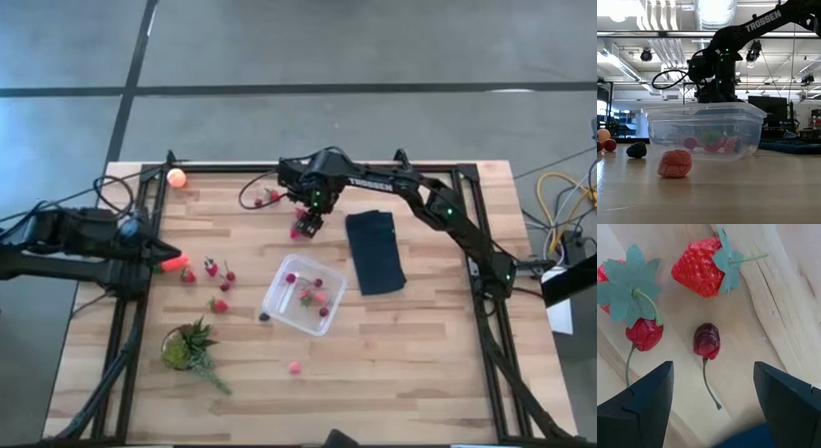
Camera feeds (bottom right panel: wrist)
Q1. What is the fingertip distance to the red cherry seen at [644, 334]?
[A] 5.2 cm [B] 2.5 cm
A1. [A] 5.2 cm

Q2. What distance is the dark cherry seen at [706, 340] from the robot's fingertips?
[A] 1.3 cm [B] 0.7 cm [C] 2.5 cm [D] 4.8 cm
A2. [C] 2.5 cm

